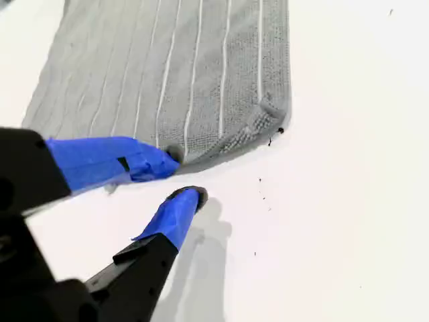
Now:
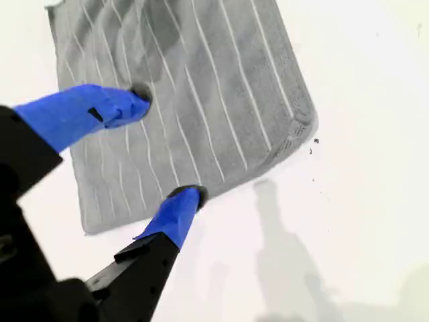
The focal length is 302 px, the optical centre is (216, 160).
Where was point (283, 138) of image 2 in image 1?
[239, 128]
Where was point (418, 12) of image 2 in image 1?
out of view
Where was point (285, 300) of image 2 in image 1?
out of view
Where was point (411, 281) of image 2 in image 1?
out of view
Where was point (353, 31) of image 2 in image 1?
out of view
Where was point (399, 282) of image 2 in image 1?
out of view
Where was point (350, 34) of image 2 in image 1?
out of view
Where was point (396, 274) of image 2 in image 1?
out of view
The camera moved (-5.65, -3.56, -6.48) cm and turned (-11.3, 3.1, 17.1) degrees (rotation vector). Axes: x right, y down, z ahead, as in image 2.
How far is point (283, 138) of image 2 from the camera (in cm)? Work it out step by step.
Match in image 1: (239, 128)
Lens distortion: small
Corrected for the turn = (239, 128) rotated by (11.3, -3.1, -17.1) degrees = (203, 63)
Disparity in x = 203 - 283 = -80 px
Pixels from centre = 203 - 216 = -13 px
Depth = (focal length · move right - pixels from centre · move ahead) / disparity = (302 · (-5.65) - (-13) · (-6.48)) / (-80) = (-1706.3 - 84.24) / (-80) = -1790.54 / (-80) = 22.4 cm
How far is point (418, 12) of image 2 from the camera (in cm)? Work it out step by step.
Match in image 1: out of view, so can't triangulate
Estimated depth ≈ 17.3 cm
